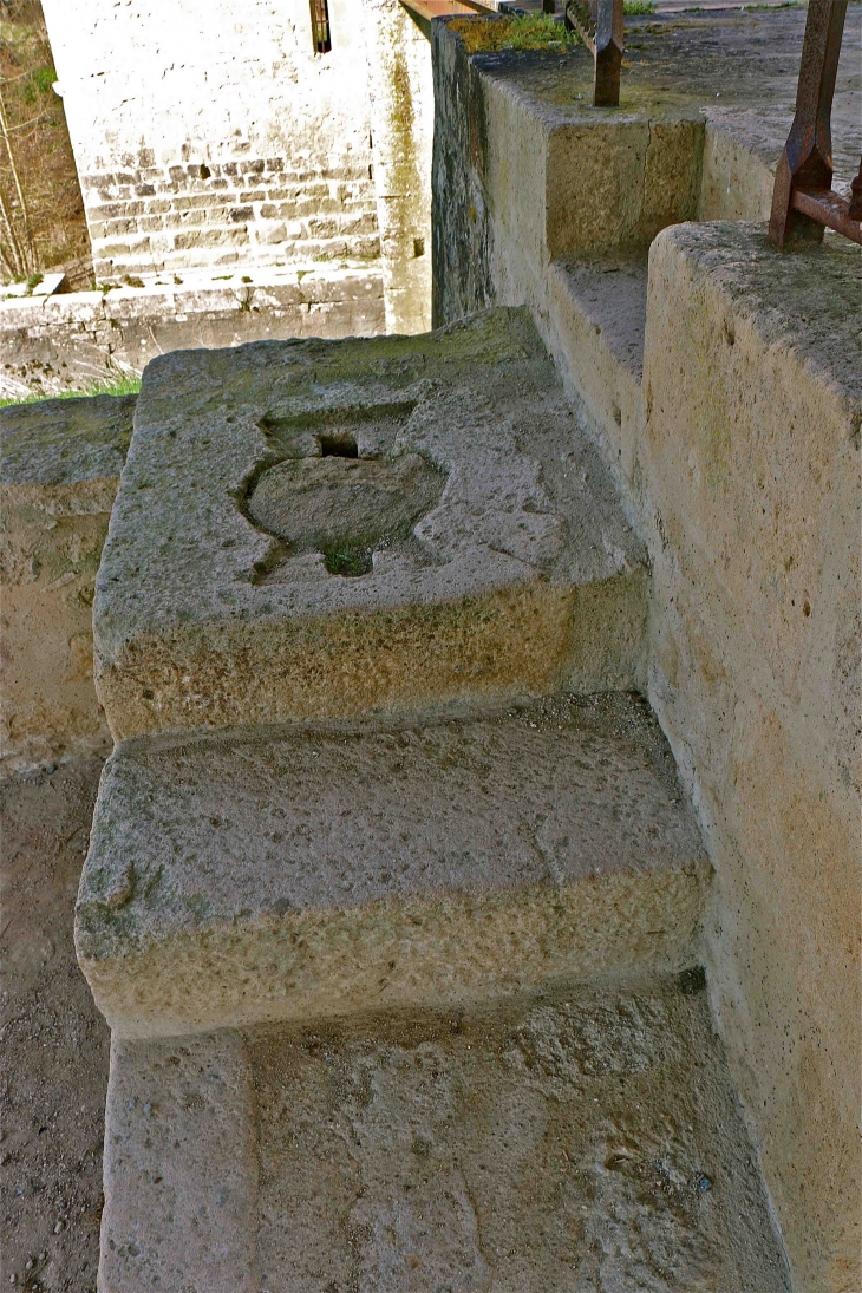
Q1. Let me know the length of the large stone block @ x=386, y=867.
A1. ~2.4 feet

Q2. Depth estimate for the large stone block @ x=386, y=867, please.
A2. ~5.2 feet

